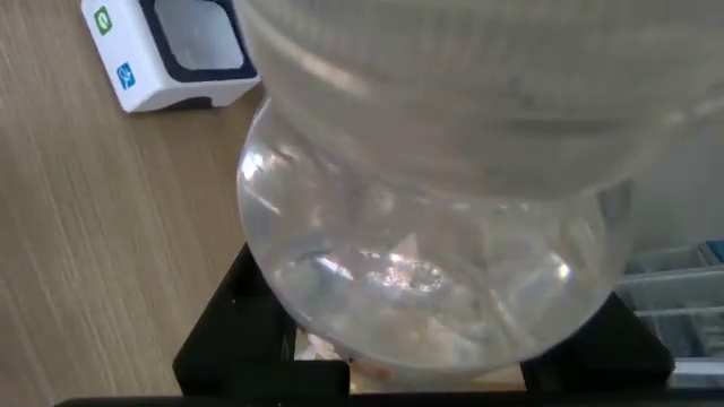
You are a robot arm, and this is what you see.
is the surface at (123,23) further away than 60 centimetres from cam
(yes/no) No
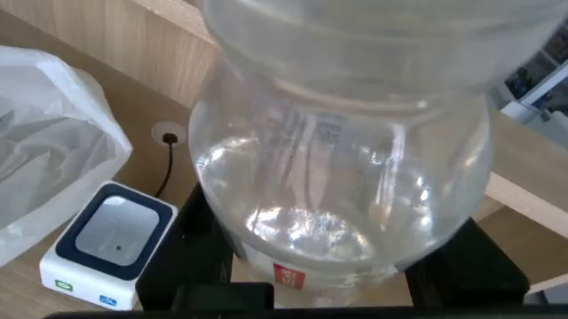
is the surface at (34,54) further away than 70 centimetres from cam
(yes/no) No
